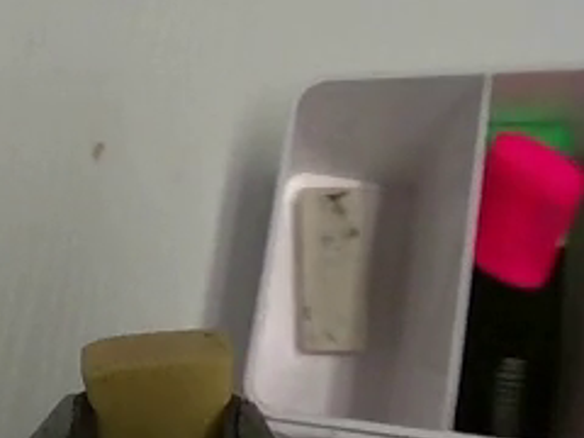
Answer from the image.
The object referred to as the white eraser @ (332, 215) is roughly 5 cm long.
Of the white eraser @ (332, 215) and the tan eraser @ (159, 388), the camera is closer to the tan eraser.
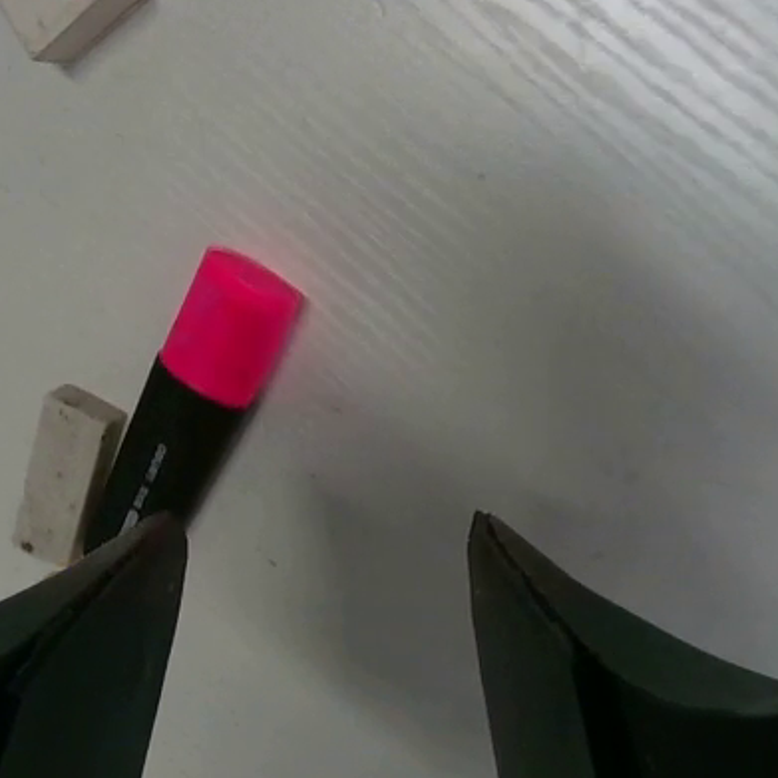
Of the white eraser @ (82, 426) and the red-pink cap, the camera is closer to the red-pink cap.
